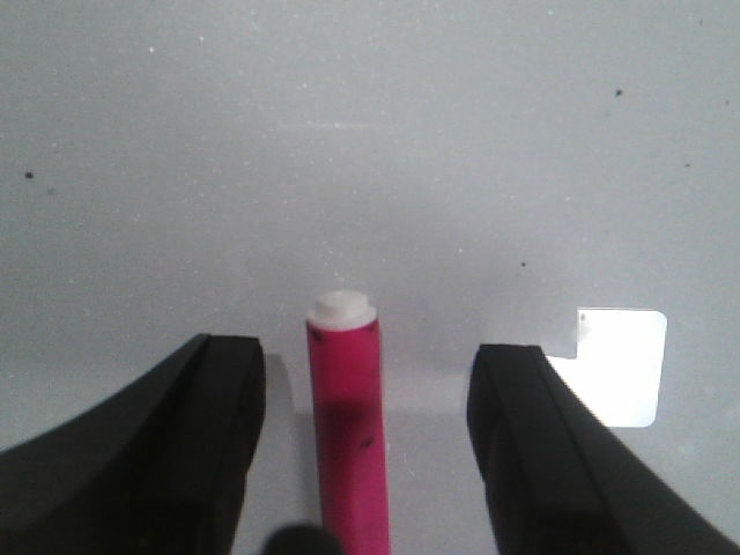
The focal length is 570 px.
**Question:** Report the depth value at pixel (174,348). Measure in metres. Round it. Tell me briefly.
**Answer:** The z-distance from the camera to pixel (174,348) is 0.13 m.

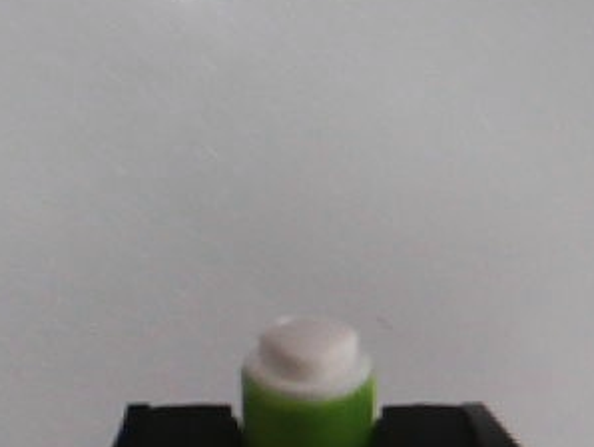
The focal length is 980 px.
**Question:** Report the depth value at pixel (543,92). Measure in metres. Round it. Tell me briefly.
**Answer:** The z-distance from the camera to pixel (543,92) is 0.28 m.

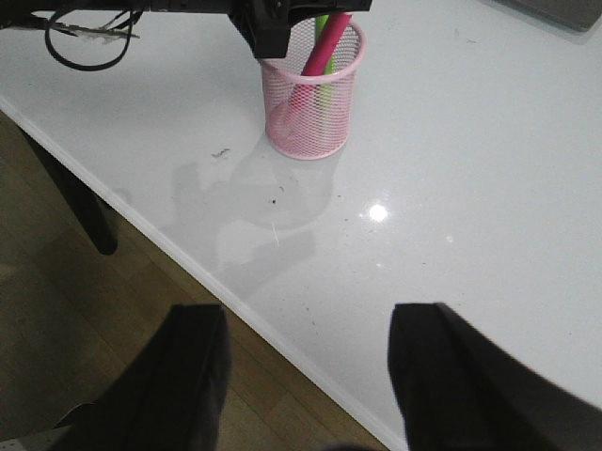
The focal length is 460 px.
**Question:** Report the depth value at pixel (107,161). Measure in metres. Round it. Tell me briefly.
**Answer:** The z-distance from the camera to pixel (107,161) is 0.43 m.

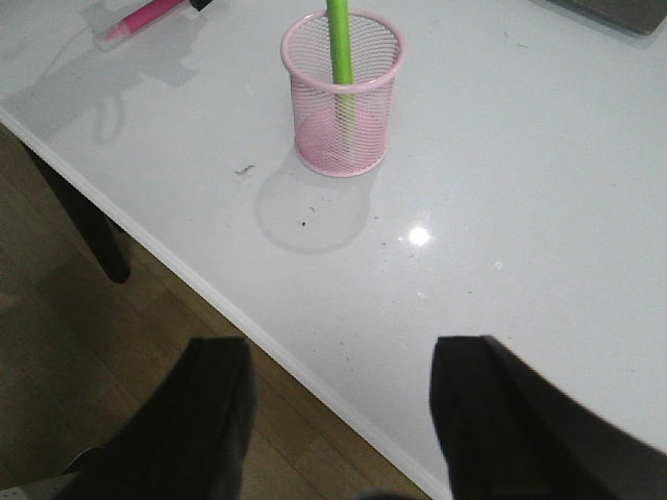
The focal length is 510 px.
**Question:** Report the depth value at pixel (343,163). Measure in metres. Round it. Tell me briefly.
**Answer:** The z-distance from the camera to pixel (343,163) is 0.42 m.

